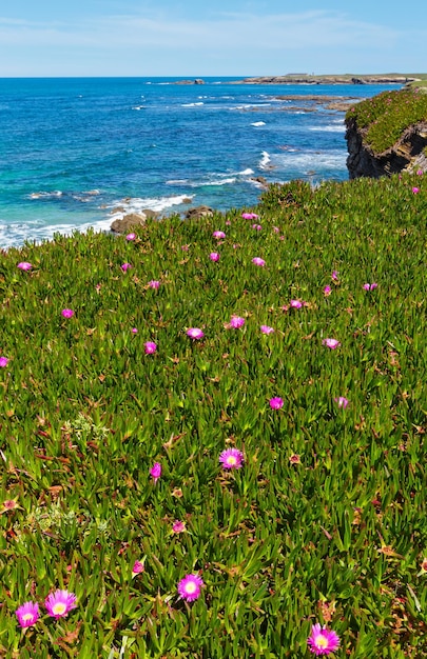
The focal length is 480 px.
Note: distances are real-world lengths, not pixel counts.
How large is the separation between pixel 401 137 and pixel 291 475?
18.0 meters

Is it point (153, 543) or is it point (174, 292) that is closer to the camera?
point (153, 543)

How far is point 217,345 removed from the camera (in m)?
3.80

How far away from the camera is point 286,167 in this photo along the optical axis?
39469 mm

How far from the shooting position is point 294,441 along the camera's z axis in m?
2.75

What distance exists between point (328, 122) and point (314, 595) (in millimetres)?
85055

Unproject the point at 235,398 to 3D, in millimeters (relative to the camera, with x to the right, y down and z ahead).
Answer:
(143, 445, 3084)

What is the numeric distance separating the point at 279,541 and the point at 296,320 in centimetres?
223

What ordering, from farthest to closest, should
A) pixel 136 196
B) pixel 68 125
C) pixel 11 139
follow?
pixel 68 125
pixel 11 139
pixel 136 196

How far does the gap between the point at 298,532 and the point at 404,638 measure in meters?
0.55

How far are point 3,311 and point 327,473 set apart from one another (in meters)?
3.08

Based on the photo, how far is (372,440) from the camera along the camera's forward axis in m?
2.74

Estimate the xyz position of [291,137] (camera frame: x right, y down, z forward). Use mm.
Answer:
(9808, -24188, 60219)

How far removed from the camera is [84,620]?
1837 millimetres

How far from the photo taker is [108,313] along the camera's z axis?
14.1ft

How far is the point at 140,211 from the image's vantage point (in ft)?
88.0

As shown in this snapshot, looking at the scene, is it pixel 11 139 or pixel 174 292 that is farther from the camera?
pixel 11 139

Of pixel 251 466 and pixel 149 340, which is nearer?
pixel 251 466

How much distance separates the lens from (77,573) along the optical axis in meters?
2.06

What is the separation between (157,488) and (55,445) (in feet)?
2.22

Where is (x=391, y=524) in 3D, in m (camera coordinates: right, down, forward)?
(0.84, 0.92, 2.25)

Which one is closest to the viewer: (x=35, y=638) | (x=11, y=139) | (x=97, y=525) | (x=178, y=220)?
(x=35, y=638)

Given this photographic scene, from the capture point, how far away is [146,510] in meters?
2.47
